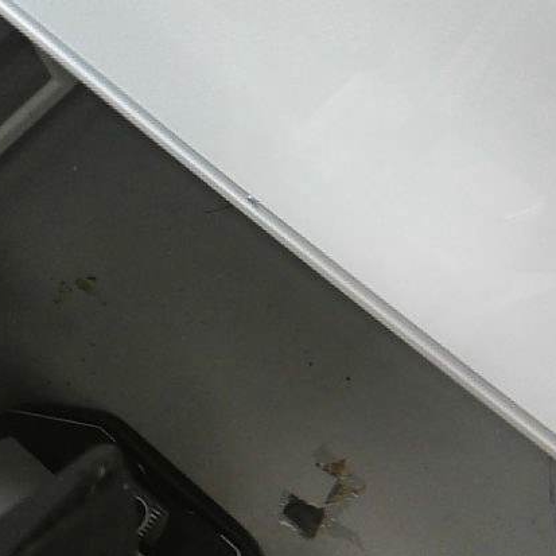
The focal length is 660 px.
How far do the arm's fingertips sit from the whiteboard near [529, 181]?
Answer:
roughly 26.9 centimeters
